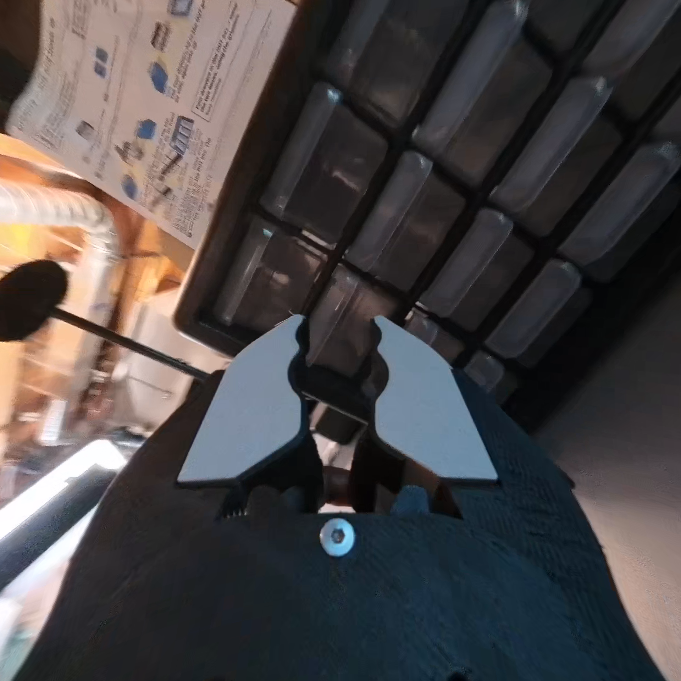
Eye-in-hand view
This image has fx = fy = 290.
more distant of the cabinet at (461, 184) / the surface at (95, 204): the surface at (95, 204)
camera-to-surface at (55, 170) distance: 92 in
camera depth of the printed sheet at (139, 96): 14 in
